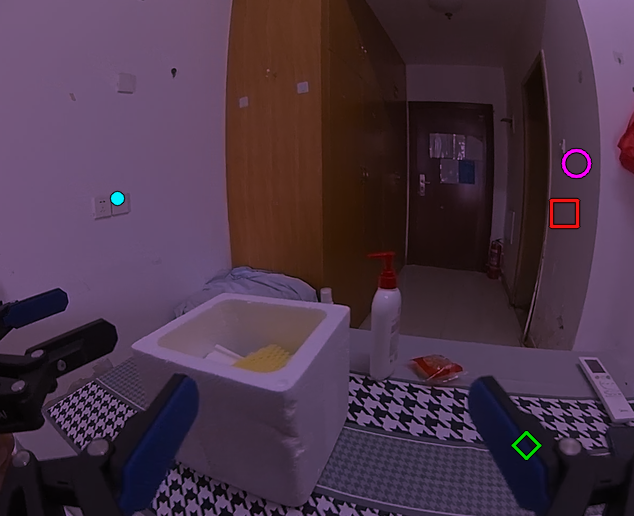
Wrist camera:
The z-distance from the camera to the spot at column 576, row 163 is 117 centimetres.
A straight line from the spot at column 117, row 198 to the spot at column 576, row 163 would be 208 centimetres long.
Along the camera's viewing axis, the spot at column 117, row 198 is 113 centimetres out.
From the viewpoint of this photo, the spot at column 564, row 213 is 136 centimetres away.
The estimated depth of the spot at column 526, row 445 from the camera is 6 centimetres.
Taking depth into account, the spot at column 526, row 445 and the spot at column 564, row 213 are 184 centimetres apart.
